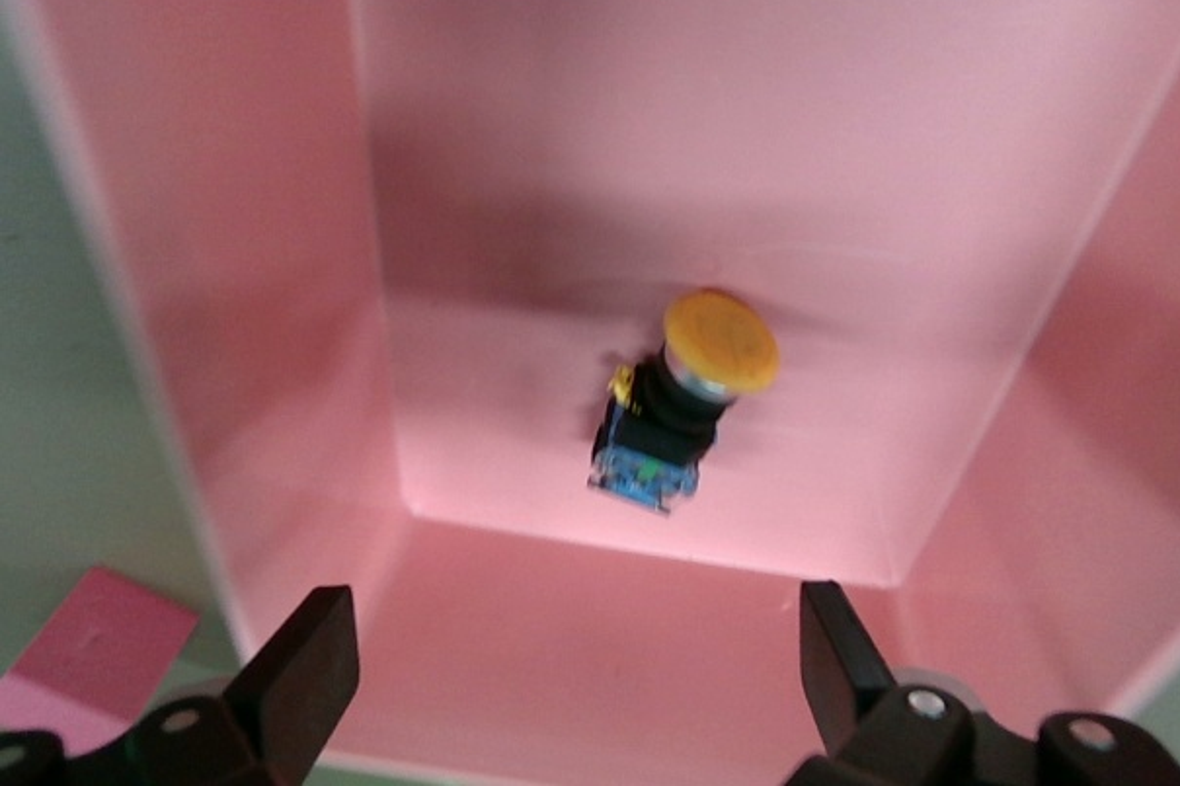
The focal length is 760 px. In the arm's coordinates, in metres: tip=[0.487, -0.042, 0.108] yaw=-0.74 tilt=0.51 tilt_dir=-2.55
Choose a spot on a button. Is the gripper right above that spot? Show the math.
Button: at (681, 402)
Where the gripper would land: (634, 311)
Error right in the image ≈ 0.018 m
Error up in the image ≈ -0.014 m
Image right, in the arm's axes = (cos(yaw), sin(yaw)) = (cos(-0.74), sin(-0.74)) = (0.738, -0.674)
Image up, in the arm's axes = (-sin(yaw), cos(yaw)) = (0.674, 0.738)
Move = error right × image right + error up × image up = 0.018 × (0.738, -0.674) + (-0.014) × (0.674, 0.738) = (0.004, -0.022) m
Goal = tip + move = (0.487, -0.042) + (0.004, -0.022) = (0.491, -0.064) m
Length of the move = √(0.004² + (-0.022)²) = 0.022 m
Lined up (within 0.02 m)? 0.022 ≥ 0.02, so no
